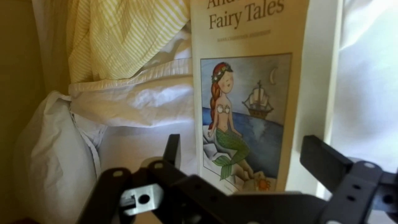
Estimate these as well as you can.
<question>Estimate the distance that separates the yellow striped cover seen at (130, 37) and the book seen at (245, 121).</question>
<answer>222mm</answer>
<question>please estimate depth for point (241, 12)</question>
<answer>171mm</answer>
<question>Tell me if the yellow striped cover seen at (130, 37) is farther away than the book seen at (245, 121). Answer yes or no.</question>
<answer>Yes</answer>
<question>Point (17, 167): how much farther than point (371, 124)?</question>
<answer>666mm</answer>
